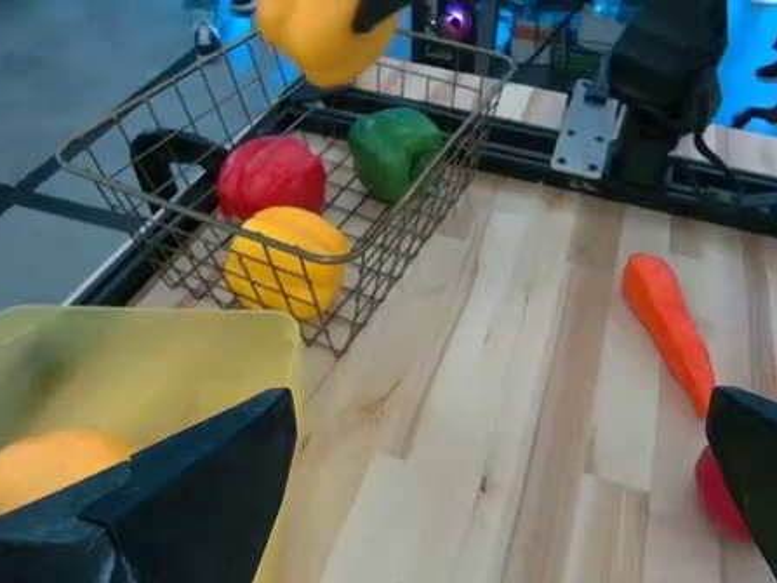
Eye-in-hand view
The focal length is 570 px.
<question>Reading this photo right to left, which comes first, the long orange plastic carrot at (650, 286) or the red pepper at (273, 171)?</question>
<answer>The long orange plastic carrot</answer>
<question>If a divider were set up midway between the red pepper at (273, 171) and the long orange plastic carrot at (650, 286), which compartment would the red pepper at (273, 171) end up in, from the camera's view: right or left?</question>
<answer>Left</answer>
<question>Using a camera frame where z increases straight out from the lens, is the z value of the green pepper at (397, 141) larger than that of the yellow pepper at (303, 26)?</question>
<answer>Yes</answer>
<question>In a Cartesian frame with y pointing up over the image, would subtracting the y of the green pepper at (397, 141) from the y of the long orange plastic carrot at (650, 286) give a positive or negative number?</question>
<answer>Negative</answer>
